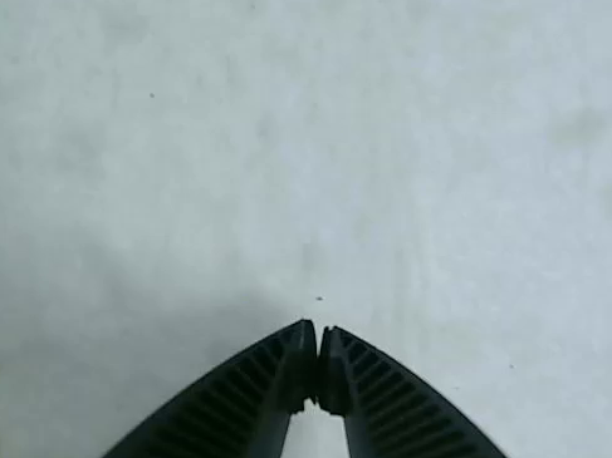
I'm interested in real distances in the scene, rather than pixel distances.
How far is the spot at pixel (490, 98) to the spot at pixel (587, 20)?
1.5 inches
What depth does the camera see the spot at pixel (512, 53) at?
6.1 inches
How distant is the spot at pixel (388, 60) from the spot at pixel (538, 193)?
2.1 inches
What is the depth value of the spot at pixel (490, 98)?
6.0 inches
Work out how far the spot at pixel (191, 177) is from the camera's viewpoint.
5.5 inches
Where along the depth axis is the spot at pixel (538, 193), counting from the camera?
6.0 inches
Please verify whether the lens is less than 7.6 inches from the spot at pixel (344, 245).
Yes
